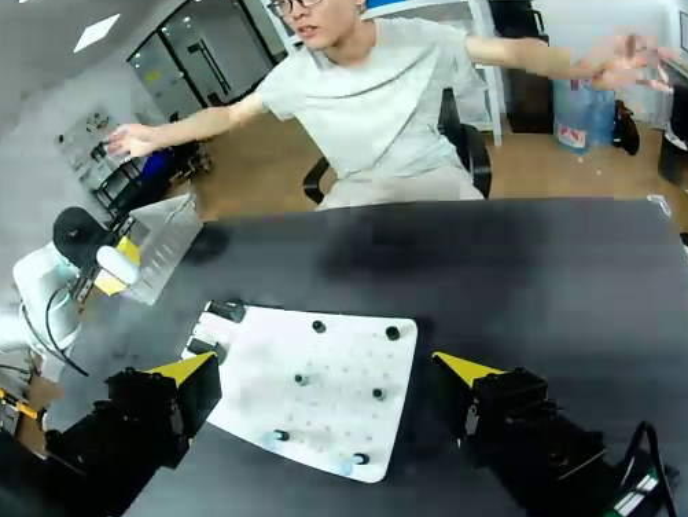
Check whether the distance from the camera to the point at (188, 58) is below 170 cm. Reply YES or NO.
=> NO
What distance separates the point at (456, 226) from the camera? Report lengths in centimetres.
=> 34.3 cm
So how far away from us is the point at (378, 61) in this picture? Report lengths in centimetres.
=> 49.9 cm
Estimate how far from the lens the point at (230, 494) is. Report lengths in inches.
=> 8.2 in
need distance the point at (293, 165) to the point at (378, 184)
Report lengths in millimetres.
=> 1772 mm
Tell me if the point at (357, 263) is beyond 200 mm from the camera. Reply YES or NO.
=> YES
